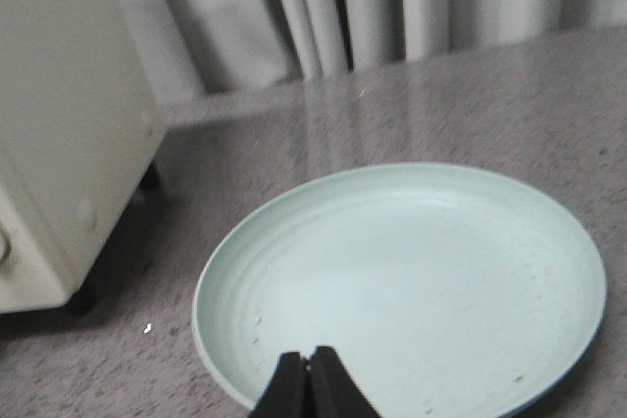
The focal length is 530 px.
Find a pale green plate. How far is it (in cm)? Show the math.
Pixel: (452, 284)
Opposite edges: (212, 255), (590, 338)
Apparent size = sqrt((590 - 212)^2 + (338 - 255)^2) = 387 px
Actual size: about 19.9 cm
Depth = focal length * actual size / apparent size = 530 * 19.9 / 387 = 27.3 cm
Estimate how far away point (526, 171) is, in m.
0.375
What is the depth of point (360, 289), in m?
0.303
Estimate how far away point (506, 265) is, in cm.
29.5
